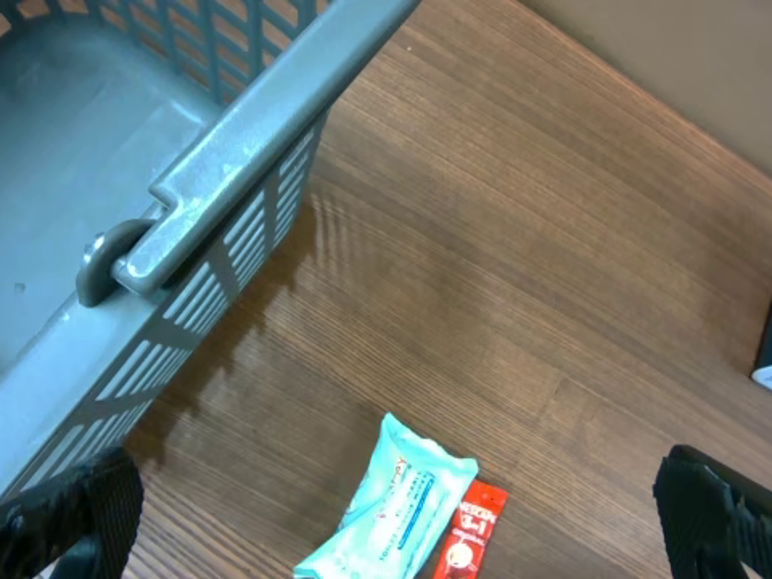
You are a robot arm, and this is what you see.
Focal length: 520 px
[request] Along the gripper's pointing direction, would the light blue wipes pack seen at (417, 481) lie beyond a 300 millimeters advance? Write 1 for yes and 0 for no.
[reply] 0
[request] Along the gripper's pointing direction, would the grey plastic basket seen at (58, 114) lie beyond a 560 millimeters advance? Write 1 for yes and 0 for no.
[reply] 0
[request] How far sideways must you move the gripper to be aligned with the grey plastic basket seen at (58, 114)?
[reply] left by 24.2 centimeters
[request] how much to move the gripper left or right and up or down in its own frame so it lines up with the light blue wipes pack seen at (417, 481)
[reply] right by 1.1 centimeters, then down by 20.7 centimeters
